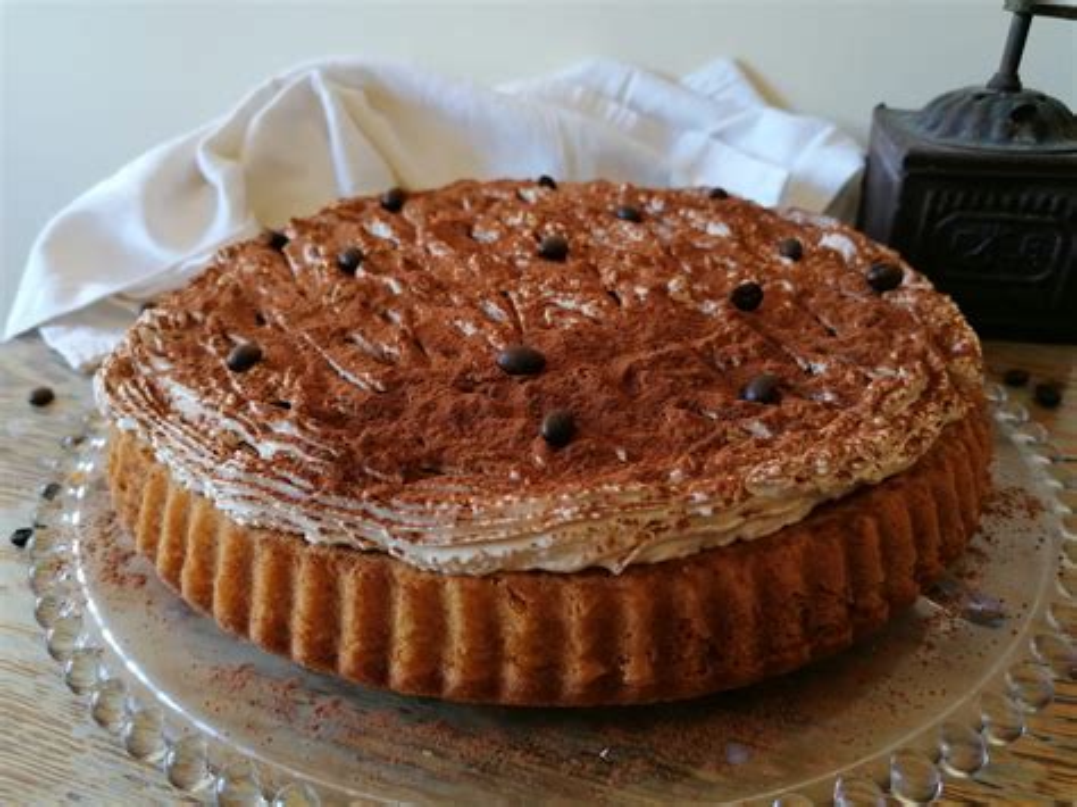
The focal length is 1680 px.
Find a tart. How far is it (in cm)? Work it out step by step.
Position in the image: (553, 444)
Opposite edges: (110, 451), (989, 437)
Size in pixels = √((989 − 110)² + (451 − 437)²) = 879 px
Physical size ≈ 28.0 cm
Distance from the camera = focal length × physical size / size in pixels = 1680 × 28.0 / 879 = 53.5 cm
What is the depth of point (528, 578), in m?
0.502
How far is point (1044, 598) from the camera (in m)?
0.564
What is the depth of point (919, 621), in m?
0.558
